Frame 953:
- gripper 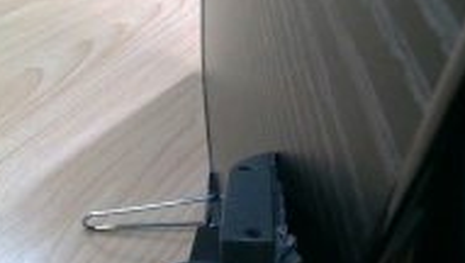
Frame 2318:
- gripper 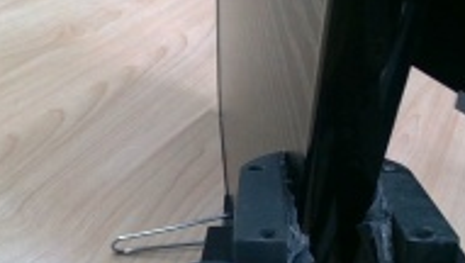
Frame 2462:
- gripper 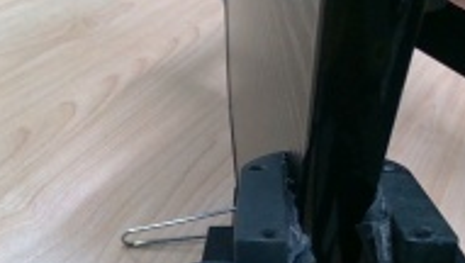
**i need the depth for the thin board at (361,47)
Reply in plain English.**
7.6 cm or so.

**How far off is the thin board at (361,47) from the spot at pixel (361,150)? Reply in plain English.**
Looks like 1.7 cm.

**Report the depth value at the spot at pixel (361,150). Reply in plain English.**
Roughly 8.4 cm.

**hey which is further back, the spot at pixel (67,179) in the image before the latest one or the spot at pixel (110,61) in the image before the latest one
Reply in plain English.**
The farther one is the spot at pixel (110,61) in the image before the latest one.

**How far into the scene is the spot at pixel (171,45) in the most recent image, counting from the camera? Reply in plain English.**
That's 47.6 cm.

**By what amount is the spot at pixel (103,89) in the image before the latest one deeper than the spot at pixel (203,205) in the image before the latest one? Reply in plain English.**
Roughly 5.8 cm farther from the camera.

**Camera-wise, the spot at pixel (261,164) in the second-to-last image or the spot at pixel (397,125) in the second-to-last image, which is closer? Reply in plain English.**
Should be the spot at pixel (261,164) in the second-to-last image.

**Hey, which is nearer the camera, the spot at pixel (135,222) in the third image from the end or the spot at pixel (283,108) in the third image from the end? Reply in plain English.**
The spot at pixel (283,108) in the third image from the end is nearer the lens.

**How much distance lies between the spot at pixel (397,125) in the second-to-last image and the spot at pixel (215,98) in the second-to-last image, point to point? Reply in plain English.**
About 19.1 cm.

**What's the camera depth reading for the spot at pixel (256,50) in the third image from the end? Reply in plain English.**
The camera is 18.3 cm from the spot at pixel (256,50) in the third image from the end.

